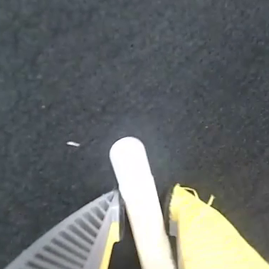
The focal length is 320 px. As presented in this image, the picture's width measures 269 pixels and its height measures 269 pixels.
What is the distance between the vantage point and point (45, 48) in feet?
0.438

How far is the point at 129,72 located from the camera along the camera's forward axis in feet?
0.467

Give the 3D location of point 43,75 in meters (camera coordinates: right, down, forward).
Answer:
(-0.038, -0.025, 0.136)

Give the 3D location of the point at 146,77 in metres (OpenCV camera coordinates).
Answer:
(0.005, -0.026, 0.144)

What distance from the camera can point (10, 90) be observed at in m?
0.135

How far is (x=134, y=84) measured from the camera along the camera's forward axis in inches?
5.67

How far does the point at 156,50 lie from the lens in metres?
0.142

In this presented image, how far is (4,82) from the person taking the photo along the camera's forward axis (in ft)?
0.439

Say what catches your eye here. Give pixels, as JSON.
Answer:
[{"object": "white pen", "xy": [141, 211]}]

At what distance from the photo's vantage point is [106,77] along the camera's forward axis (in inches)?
5.56

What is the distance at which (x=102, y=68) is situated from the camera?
14.0cm
